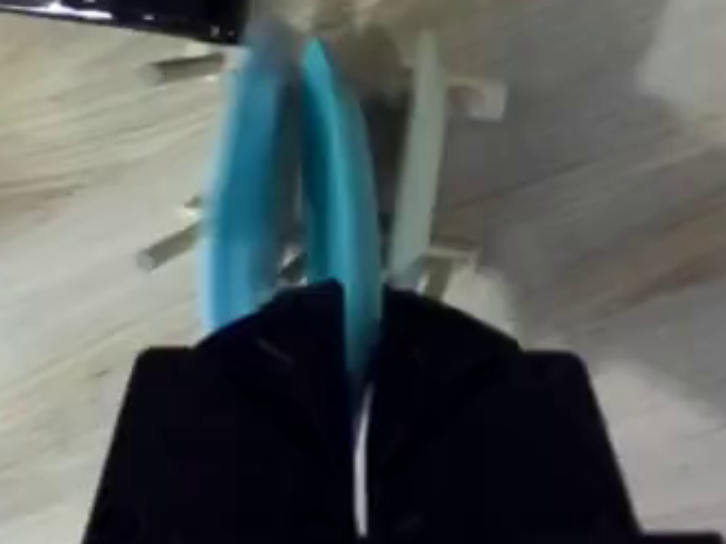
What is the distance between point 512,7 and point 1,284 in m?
0.264

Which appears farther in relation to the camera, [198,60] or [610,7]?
[198,60]

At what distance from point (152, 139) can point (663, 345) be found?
22.9cm

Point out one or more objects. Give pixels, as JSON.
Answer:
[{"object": "turquoise plate", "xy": [341, 191]}]

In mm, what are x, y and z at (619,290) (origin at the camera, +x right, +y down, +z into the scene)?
(102, 7, 322)

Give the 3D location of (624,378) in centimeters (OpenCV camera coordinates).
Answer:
(10.7, 4.3, 33.2)

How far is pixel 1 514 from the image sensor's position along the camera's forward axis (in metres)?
0.421

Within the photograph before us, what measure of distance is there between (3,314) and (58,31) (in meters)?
0.139

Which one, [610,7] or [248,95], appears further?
[610,7]

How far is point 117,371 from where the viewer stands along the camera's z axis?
38.1cm

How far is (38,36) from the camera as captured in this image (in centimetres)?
34.1

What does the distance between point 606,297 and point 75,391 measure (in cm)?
25.0

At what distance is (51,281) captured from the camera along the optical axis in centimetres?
37.4

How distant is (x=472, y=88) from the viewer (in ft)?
0.979

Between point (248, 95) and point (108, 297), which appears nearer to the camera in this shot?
point (248, 95)

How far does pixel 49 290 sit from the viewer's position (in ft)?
1.231

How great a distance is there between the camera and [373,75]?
317 mm

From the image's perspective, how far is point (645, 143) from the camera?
11.95 inches
